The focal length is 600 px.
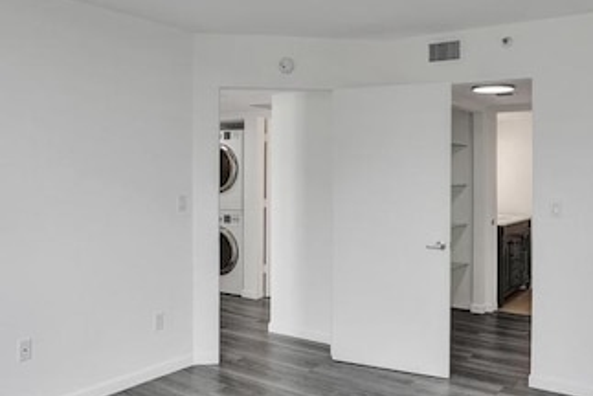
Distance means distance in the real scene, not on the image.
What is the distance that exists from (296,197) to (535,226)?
6.56 ft

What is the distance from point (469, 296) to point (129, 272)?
11.9ft

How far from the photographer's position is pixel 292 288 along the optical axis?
5.20 metres

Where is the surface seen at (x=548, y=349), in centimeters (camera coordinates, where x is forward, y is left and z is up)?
(391, -162, -97)

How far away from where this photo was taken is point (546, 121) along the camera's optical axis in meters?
3.85

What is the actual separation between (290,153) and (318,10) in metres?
1.76

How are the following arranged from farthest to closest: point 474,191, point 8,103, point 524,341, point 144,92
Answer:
point 474,191, point 524,341, point 144,92, point 8,103

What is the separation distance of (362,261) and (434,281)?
1.77 feet

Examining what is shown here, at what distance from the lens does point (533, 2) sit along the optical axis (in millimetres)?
3471

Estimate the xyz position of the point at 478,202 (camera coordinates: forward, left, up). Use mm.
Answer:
(6009, -1811, -41)

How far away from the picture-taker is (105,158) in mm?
3706

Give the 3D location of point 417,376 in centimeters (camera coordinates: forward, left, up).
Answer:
(418, -83, -123)

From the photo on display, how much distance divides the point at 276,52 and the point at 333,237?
1452mm

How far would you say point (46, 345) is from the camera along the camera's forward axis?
344 cm

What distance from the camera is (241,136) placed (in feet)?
22.5

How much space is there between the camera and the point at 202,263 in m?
4.32

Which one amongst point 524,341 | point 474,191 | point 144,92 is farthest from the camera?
point 474,191

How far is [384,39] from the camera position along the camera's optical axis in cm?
440

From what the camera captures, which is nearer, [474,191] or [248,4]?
[248,4]

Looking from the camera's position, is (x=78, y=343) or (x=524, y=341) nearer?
(x=78, y=343)

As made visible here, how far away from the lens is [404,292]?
4254mm

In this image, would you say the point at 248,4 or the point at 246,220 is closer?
the point at 248,4

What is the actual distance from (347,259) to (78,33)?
239 centimetres
